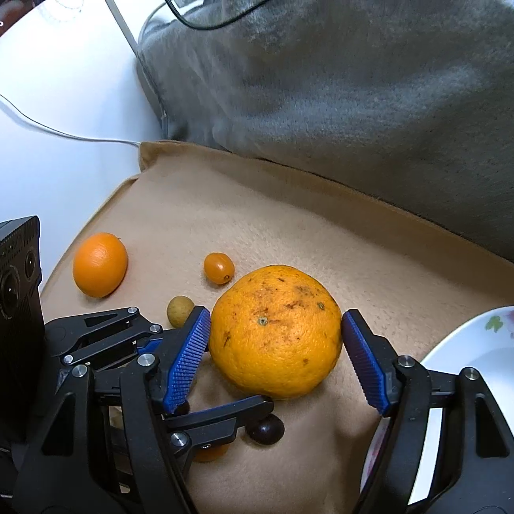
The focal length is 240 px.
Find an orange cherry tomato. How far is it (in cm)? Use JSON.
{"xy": [217, 265], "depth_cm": 19.0}
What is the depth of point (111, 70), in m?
0.224
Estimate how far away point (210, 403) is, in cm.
14.9
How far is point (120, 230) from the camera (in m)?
0.288
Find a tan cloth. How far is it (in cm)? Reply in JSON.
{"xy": [415, 280], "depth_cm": 15.1}
